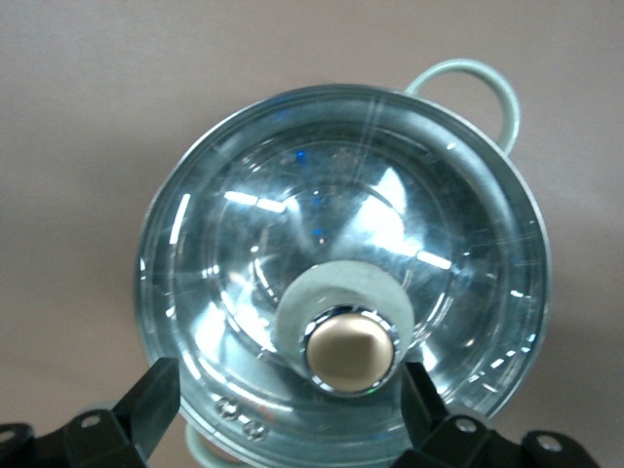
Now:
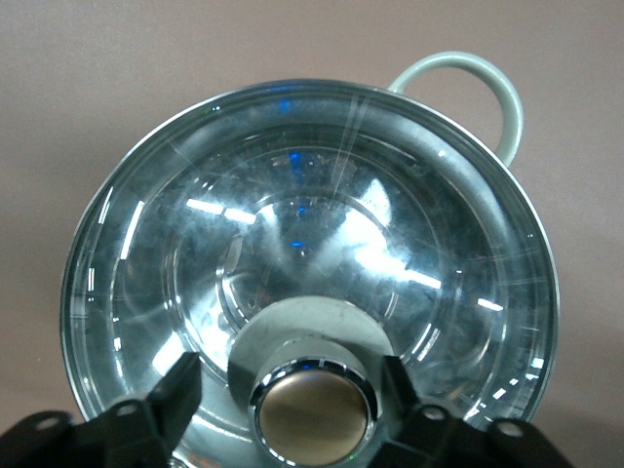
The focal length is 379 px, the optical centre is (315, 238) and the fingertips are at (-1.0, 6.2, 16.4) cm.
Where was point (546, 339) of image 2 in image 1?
[539, 315]
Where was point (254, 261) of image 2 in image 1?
[285, 245]
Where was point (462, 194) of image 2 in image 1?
[468, 179]
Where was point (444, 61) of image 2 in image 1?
[452, 67]
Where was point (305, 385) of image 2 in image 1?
[342, 326]
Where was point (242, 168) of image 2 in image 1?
[273, 162]
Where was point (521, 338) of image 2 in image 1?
[518, 315]
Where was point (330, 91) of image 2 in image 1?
[352, 93]
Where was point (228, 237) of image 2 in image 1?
[261, 224]
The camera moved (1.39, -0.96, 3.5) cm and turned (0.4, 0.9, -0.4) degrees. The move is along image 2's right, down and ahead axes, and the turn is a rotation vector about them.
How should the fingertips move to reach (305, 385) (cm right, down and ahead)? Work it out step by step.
In image 1: (342, 326)
Lens distortion: small
Corrected for the turn = (342, 326) rotated by (-0.4, -0.9, 0.4) degrees = (335, 329)
Disparity in y = 329 - 385 = -56 px
Pixels from centre = 329 - 238 = 91 px
Depth = (focal length * move down - pixels from centre * move ahead) / disparity = (379 * (-0.96) - 91 * 3.5) / (-56) = (-363.84 - 318.5) / (-56) = -682.34 / (-56) = 12.2 cm
Right of the camera = (x - centre x) * depth / focal length = (305 - 315) * 12.2 / 379 = -0.3 cm
Down from the camera = (y - centre y) * depth / focal length = (385 - 238) * 12.2 / 379 = 4.7 cm
Offset = (right, down, depth) - fingertips = (-0.3, 4.7, 12.2) - (-1.0, 6.2, 16.4) = (0.7, -1.5, -4.2) cm
Between the fingers? no
